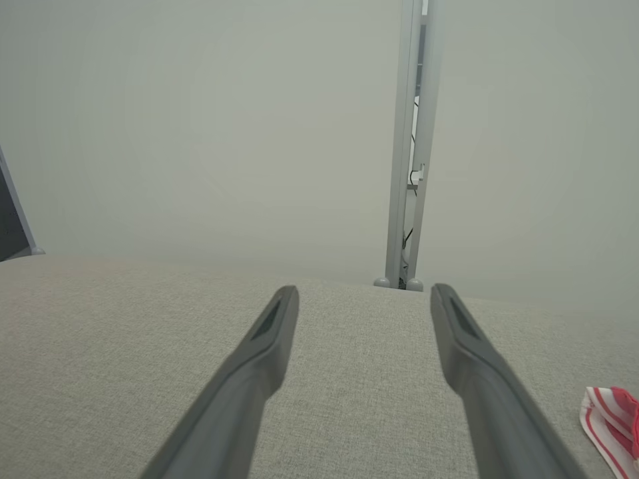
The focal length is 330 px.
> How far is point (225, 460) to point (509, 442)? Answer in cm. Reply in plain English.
Measured point to point, point (225, 460) and point (509, 442) are 5.3 centimetres apart.
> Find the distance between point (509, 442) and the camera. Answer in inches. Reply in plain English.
The distance between the lens and point (509, 442) is 2.1 inches.
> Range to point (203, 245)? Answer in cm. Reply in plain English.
Point (203, 245) has a depth from the camera of 83.9 centimetres.
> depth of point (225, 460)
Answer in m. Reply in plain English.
The camera sees point (225, 460) at a depth of 0.059 metres.
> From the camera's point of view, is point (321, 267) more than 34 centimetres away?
Yes
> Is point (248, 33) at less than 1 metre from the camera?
Yes
